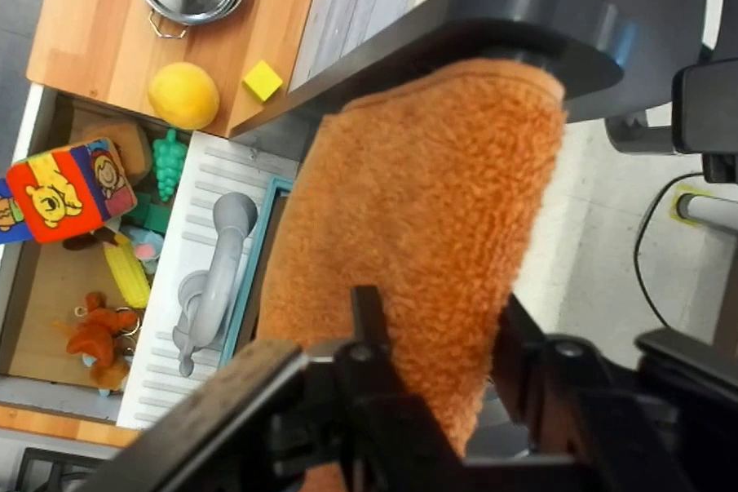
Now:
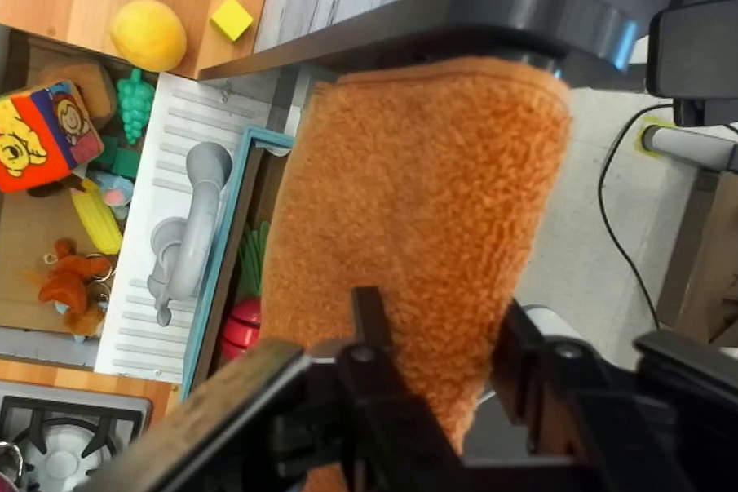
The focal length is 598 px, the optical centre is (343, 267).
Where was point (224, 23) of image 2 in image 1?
[255, 84]
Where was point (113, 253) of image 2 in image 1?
[141, 306]
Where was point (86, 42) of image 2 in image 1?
[126, 102]
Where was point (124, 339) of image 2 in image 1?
[147, 393]
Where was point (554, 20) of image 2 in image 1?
[549, 12]
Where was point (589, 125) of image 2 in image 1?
[622, 193]
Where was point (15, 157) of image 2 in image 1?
[53, 208]
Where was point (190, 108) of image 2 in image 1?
[220, 164]
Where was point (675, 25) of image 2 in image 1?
[698, 82]
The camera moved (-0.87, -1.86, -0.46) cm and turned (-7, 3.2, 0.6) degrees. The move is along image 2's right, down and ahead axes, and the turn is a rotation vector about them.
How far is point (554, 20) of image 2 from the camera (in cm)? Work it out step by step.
Same point in image 1: (549, 12)
Lens distortion: small
Corrected for the turn = (549, 12) rotated by (7, -3.2, -0.6) degrees = (521, -76)
Disparity in y = -76 - 20 = -96 px
Pixels from centre = -76 - 267 = -343 px
Depth = (focal length * move down - pixels from centre * move ahead) / disparity = (598 * (-1.86) - (-343) * (-0.46)) / (-96) = (-1112.28 - 157.78) / (-96) = -1270.06 / (-96) = 13.2 cm
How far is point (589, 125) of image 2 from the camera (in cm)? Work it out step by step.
Same point in image 1: (622, 193)
Lens distortion: small
Corrected for the turn = (622, 193) rotated by (7, -3.2, -0.6) degrees = (587, 117)
Disparity in y = 117 - 125 = -8 px, too small to triangulate
Depth by eye ≈ 129.1 cm
